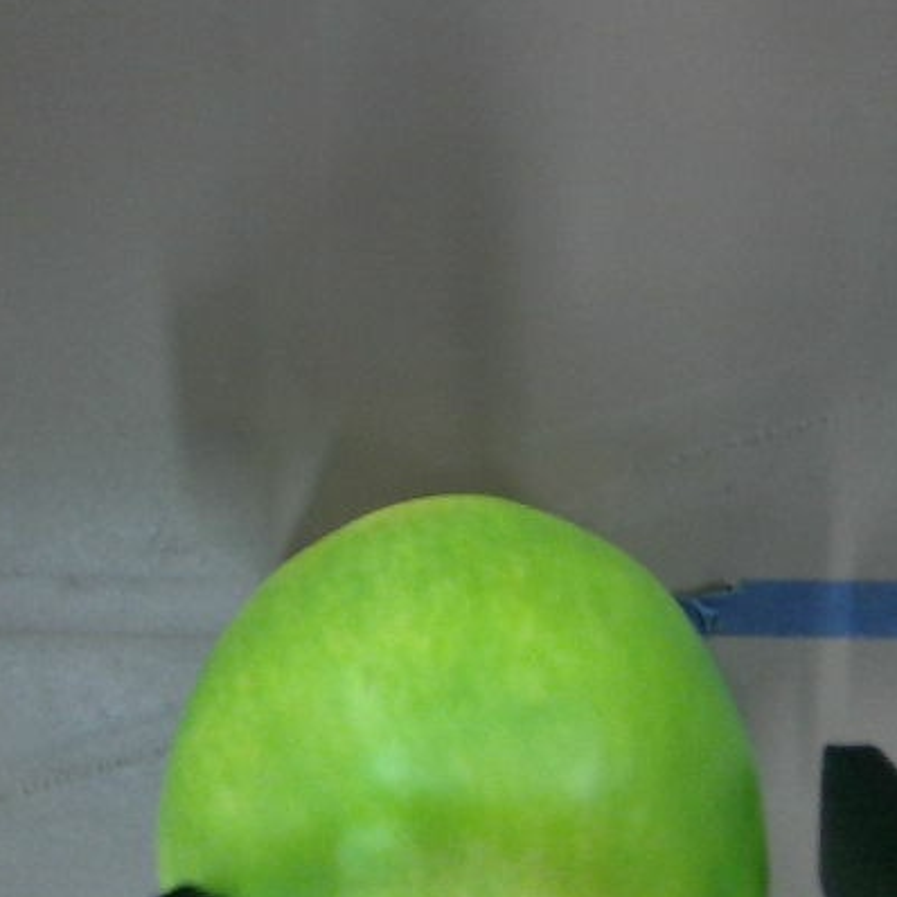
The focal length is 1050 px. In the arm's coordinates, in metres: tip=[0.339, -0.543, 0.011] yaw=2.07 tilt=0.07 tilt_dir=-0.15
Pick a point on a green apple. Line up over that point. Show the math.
Green apple: at (460, 729)
Where the gripper would land: (491, 726)
Gap right in the picture ≈ -0.004 m
Gap up in the picture ≈ 0.025 m
Picture right, in the arm's axes = (cos(yaw), sin(yaw)) = (cos(2.07), sin(2.07)) = (-0.479, 0.878)
Picture up, in the arm's axes = (-sin(yaw), cos(yaw)) = (-0.878, -0.479)
Move = gap right * picture right + gap up * picture up = -0.004 * (-0.479, 0.878) + 0.025 * (-0.878, -0.479) = (-0.020, -0.015) m
Target = tip + move = (0.339, -0.543) + (-0.020, -0.015) = (0.319, -0.558) m
Length of the move = sqrt((-0.020)^2 + (-0.015)^2) = 0.025 m
Lined up before the move (within 0.02 m)? 0.025 >= 0.02, so no
